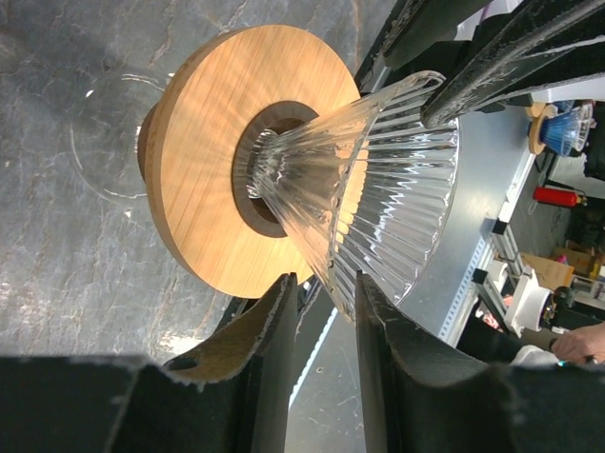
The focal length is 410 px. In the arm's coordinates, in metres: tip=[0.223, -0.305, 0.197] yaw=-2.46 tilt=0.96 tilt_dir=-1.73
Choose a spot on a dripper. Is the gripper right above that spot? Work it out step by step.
Dripper: pixel (377, 199)
Going straight down, the gripper lands at: (248, 250)
Gap right in the picture ~ 0.060 m
Gap up in the picture ~ 0.016 m
Picture right, in the arm's axes = (cos(yaw), sin(yaw)) = (cos(-2.46), sin(-2.46)) = (-0.777, -0.630)
Picture up, in the arm's axes = (-sin(yaw), cos(yaw)) = (0.630, -0.777)
Move = gap right * picture right + gap up * picture up = 0.060 * (-0.777, -0.630) + 0.016 * (0.630, -0.777) = (-0.037, -0.050) m
Goal = tip + move = (0.223, -0.305) + (-0.037, -0.050) = (0.186, -0.355) m
Distance to move = sqrt((-0.037)**2 + (-0.050)**2) = 0.062 m
Lined up (within 0.02 m)? 0.062 >= 0.02, so no
